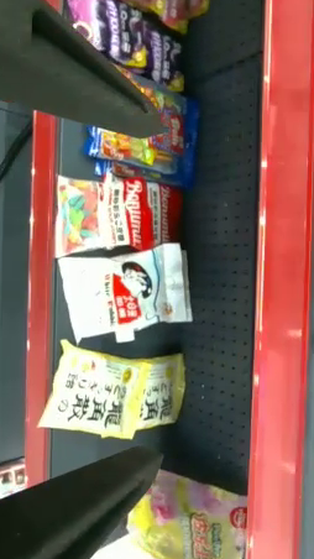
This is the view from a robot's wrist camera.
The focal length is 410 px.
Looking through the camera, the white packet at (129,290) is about 26.9 in away.
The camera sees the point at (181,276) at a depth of 28.6 in.
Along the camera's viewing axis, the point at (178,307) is 29.1 in out.
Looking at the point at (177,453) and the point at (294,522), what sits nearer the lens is the point at (294,522).
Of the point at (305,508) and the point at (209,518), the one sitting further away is the point at (209,518).
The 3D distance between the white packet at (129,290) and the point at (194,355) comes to 8.6 in.
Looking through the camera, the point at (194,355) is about 31.9 in away.
